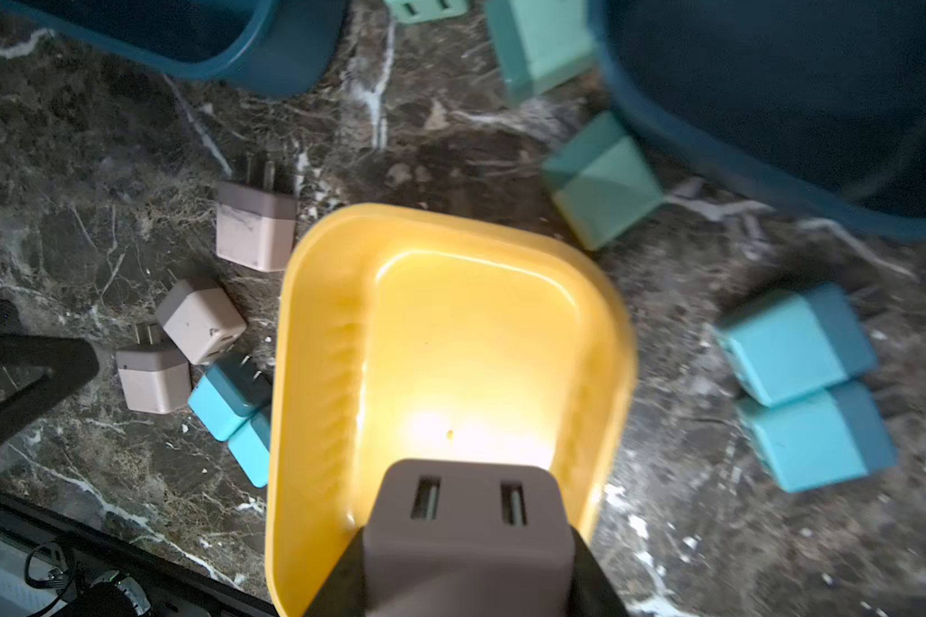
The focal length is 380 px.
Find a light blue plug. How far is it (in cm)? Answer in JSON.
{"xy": [796, 345], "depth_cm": 16.4}
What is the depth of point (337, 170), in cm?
23.5
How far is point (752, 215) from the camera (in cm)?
18.2
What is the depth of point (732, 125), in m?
0.178
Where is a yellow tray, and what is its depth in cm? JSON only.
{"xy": [457, 338], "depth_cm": 23.1}
